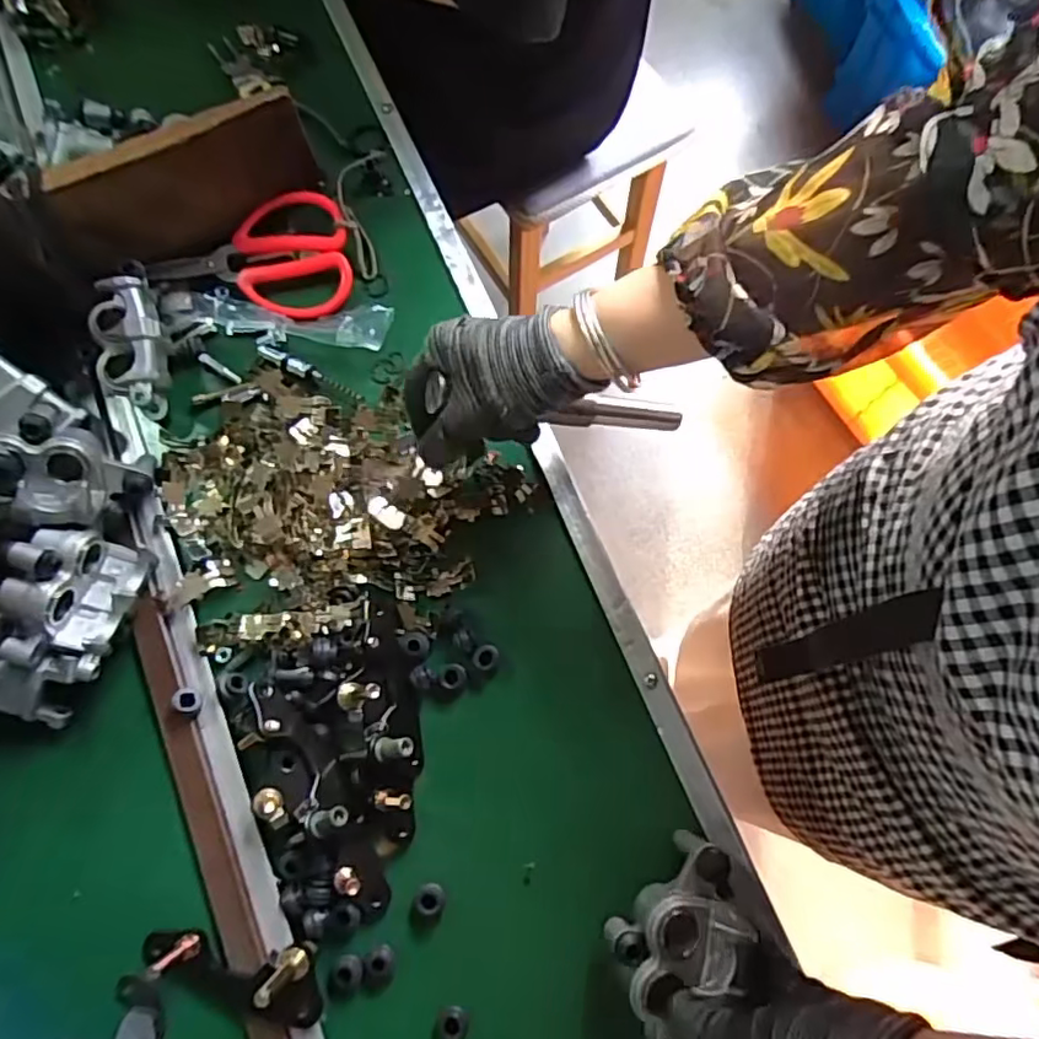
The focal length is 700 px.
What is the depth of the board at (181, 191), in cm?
49.1
